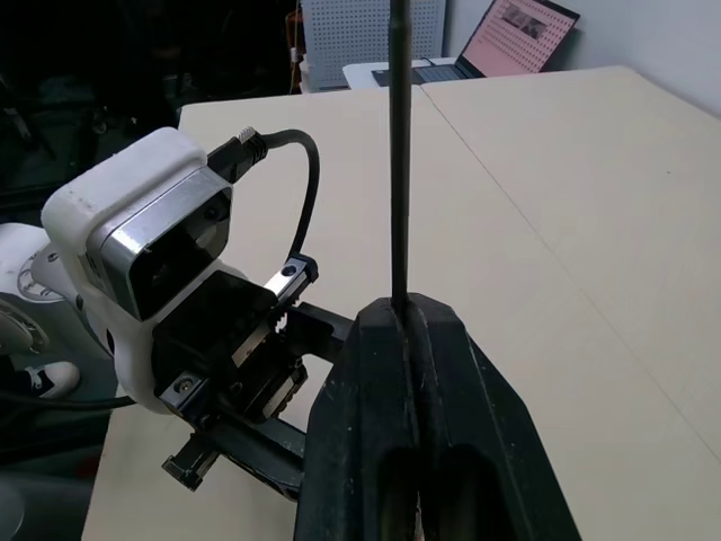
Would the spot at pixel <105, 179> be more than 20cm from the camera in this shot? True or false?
False
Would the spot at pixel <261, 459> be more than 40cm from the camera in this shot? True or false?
False
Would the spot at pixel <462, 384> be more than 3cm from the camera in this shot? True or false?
True
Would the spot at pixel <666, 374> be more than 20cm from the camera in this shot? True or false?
True
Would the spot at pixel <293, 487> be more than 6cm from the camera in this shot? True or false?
True
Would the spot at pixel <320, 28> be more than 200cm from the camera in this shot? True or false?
False
